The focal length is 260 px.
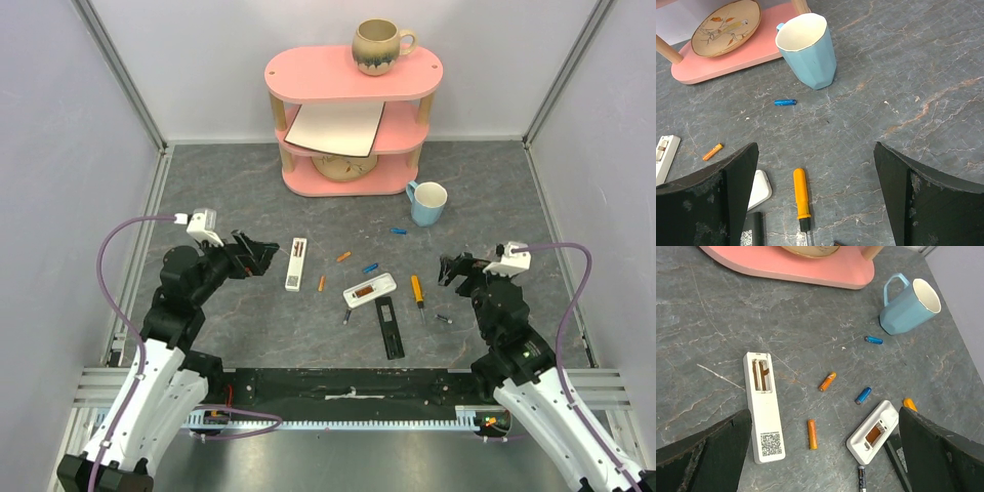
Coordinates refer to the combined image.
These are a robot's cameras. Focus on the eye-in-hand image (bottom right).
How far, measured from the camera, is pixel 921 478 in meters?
0.11

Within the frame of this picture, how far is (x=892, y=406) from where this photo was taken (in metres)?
0.46

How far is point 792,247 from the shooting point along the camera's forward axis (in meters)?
0.45

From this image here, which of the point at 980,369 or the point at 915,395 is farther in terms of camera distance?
the point at 980,369

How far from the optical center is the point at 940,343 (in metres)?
0.69

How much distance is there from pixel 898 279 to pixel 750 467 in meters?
0.62

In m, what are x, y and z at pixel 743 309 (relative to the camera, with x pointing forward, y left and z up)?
(0.403, 0.118, 0.092)

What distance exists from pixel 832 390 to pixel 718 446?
33.1 cm

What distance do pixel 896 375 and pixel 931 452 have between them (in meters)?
0.45

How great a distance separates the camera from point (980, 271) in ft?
2.50

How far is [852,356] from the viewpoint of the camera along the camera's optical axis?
0.49 meters

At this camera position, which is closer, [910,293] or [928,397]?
[910,293]

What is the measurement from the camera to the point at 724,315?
1.247 ft

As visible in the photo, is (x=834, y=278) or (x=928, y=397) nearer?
(x=834, y=278)

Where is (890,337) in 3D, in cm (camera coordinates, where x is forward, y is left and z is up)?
(57.7, -15.9, 7.0)

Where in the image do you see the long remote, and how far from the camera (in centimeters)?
(765, 411), 33.1 centimeters

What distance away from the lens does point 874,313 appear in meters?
0.58

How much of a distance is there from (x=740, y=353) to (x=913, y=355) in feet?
1.33
